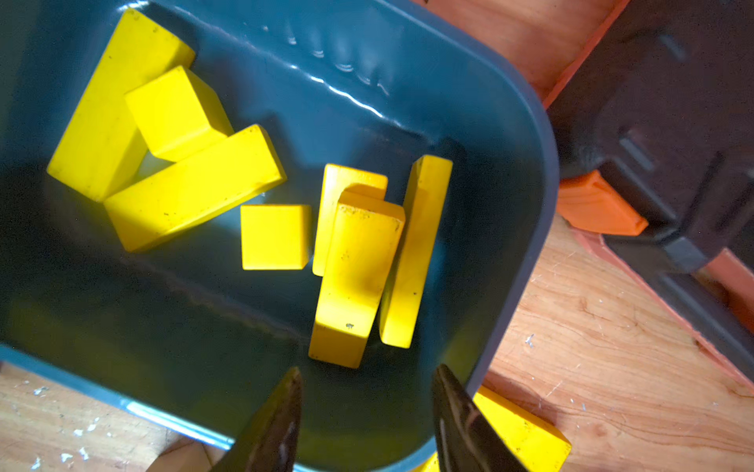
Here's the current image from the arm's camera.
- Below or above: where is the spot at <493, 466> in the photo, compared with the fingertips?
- Below.
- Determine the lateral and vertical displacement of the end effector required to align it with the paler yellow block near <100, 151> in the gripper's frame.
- Left by 13.8cm, up by 6.2cm.
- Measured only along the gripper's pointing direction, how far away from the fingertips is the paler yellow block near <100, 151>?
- About 7.3cm.
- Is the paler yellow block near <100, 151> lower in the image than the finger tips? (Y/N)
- N.
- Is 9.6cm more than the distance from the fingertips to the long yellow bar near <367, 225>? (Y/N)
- Y.
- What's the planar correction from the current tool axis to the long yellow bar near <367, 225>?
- Left by 0.2cm, up by 3.9cm.
